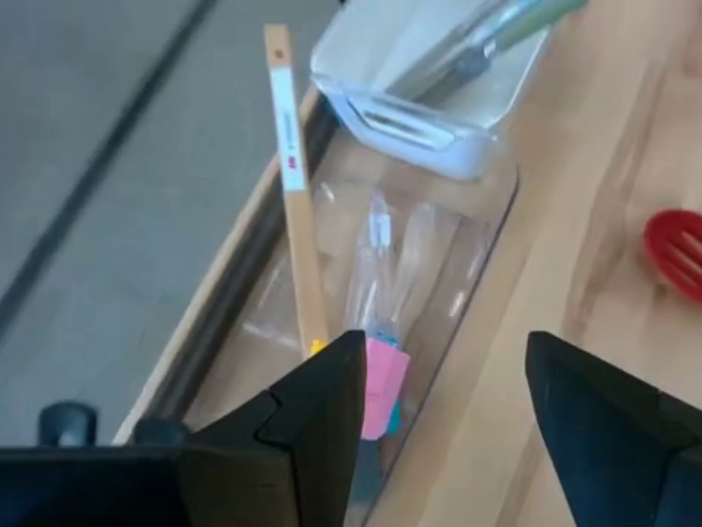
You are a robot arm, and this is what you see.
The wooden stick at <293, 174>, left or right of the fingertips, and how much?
Left: 0.079 m.

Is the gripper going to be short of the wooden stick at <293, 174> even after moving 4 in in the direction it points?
Yes.

